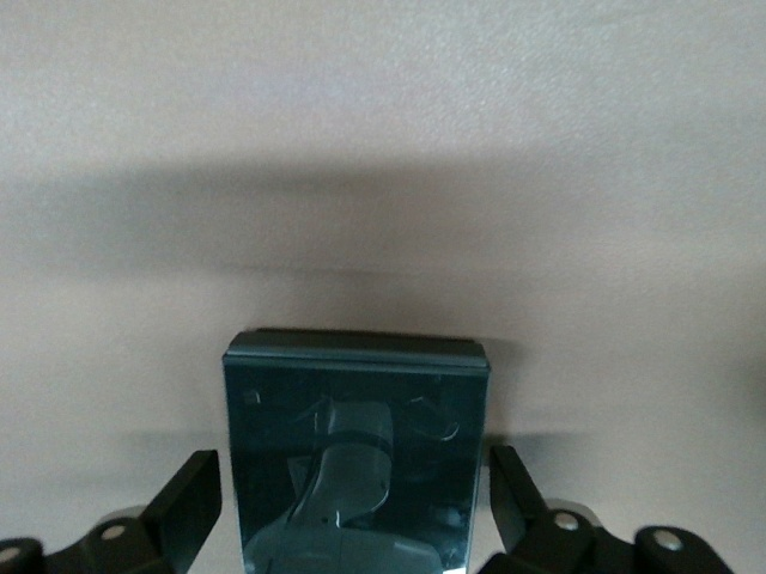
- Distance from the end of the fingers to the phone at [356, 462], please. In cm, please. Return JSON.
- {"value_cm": 3.7}
